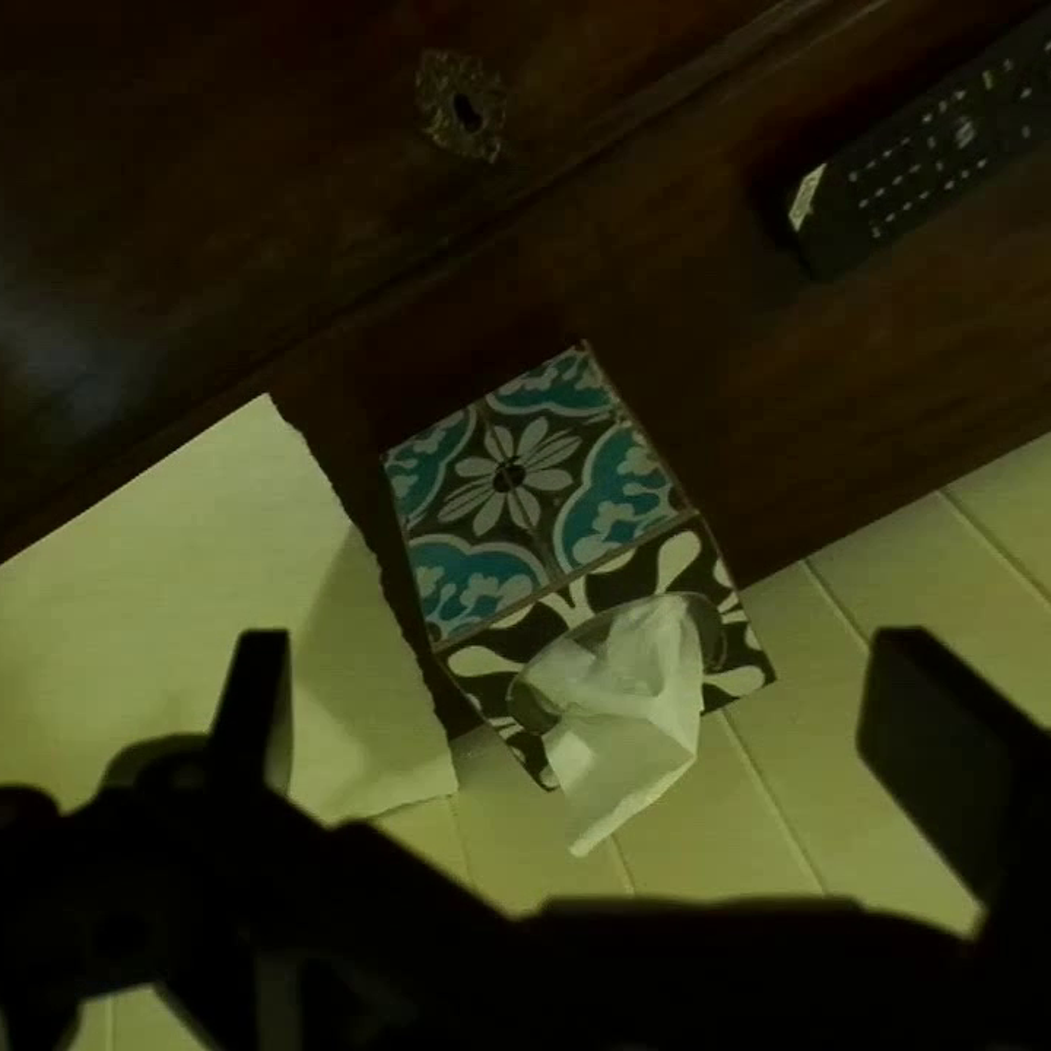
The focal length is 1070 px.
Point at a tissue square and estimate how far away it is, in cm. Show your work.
Location: (556, 530)
Edge pixels: (430, 635), (691, 505)
Apparent size = √((691 - 430)² + (635 - 505)²) = 292 px
Actual size ≈ 10.7 cm
Depth = focal length × actual size / apparent size = 1070 × 10.7 / 292 = 39.2 cm
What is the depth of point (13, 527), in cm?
49.7
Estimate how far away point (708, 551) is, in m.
0.39
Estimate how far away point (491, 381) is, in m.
0.49
